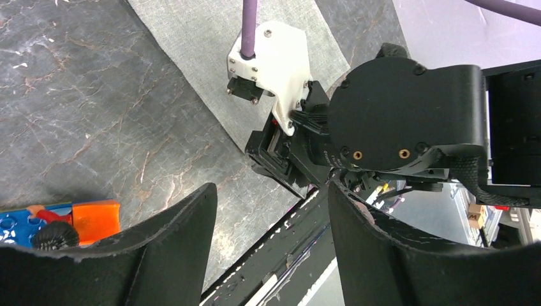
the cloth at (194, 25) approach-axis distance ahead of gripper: 24.5cm
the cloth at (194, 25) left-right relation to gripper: left
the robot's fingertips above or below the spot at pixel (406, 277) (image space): above
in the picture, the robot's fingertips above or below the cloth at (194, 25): below
